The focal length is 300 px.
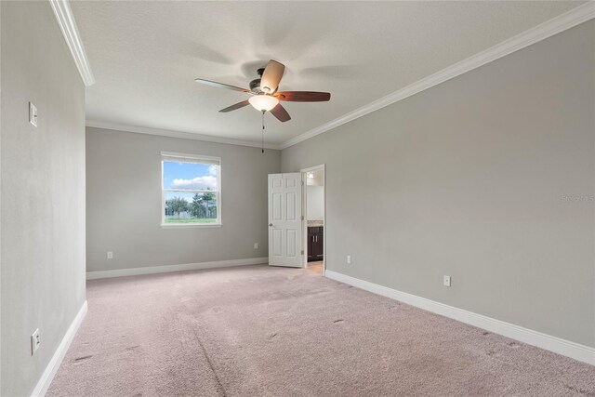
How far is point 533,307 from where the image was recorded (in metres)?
2.61

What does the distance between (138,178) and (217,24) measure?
3.99 meters

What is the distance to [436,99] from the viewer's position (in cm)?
348

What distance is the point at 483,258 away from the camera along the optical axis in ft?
9.80

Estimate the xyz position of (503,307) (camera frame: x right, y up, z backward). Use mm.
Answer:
(1951, -1030, -2816)

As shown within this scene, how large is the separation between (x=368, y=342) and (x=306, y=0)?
2865 millimetres

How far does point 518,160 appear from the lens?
8.95 ft

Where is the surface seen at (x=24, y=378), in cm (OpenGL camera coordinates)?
(-150, -99, -164)

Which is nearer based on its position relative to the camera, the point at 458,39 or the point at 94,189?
the point at 458,39

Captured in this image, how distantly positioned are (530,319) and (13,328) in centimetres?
370

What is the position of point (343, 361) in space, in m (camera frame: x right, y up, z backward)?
(0.36, -1.28, -2.35)

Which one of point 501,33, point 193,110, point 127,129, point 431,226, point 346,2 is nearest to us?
point 346,2

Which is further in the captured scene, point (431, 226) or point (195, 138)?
point (195, 138)

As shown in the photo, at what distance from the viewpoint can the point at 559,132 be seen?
8.11 feet

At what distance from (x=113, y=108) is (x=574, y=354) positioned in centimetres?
599

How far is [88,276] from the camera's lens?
16.8 ft

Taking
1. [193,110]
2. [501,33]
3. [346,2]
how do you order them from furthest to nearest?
1. [193,110]
2. [501,33]
3. [346,2]

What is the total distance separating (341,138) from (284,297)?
2.75 meters

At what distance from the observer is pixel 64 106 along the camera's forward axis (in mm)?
2551

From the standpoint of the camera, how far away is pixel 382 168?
425 centimetres

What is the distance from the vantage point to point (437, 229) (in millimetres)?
3445

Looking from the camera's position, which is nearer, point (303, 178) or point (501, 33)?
point (501, 33)

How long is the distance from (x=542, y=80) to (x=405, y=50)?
1.19m
